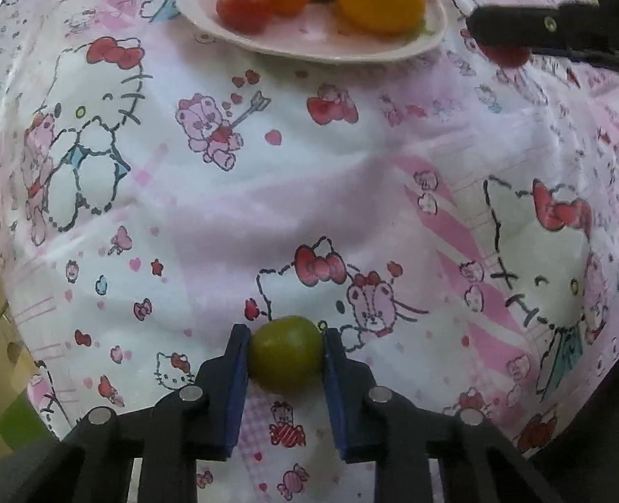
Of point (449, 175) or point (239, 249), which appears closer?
point (239, 249)

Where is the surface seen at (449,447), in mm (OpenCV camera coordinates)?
(39, 52, 64)

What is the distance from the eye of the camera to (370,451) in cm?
6.4

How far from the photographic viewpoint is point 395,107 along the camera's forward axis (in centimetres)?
16.5

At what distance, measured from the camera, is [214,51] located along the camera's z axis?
0.15 metres

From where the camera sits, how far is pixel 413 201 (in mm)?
154

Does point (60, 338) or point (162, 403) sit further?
point (60, 338)

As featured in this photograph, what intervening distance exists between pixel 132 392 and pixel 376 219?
141 mm

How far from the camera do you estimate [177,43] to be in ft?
0.49

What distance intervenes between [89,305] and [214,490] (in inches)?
4.02

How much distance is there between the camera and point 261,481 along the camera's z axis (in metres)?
0.11

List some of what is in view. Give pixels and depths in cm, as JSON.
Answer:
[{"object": "green fruit", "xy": [286, 352], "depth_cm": 10.4}]

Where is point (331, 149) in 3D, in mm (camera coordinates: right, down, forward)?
(12, -52, 151)

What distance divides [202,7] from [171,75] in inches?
2.64

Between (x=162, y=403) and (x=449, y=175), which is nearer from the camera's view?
(x=162, y=403)

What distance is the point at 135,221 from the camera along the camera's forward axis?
0.12 metres

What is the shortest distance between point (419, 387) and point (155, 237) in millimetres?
137

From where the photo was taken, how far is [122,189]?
123 millimetres
